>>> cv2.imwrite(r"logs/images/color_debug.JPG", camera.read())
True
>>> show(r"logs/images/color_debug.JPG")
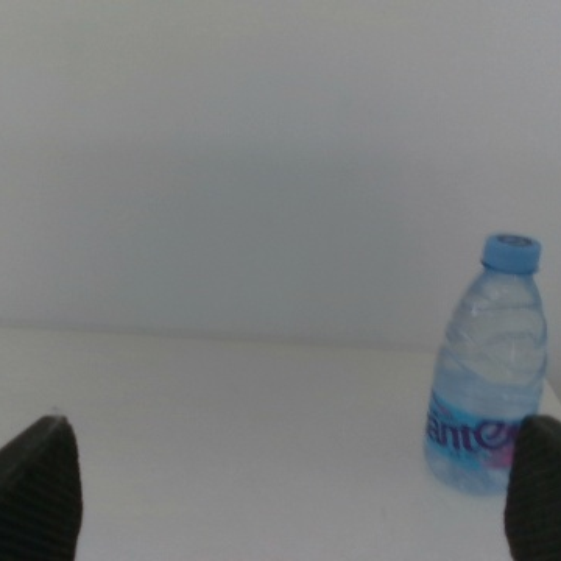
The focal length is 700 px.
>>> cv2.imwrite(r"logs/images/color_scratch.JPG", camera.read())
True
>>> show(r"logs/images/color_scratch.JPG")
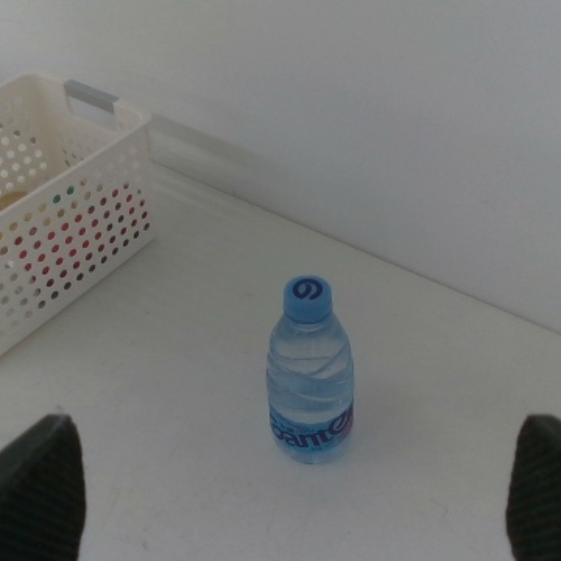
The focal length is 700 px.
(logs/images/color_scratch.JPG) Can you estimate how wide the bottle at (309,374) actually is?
5.9 cm
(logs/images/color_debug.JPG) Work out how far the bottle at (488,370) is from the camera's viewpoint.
41.8 cm
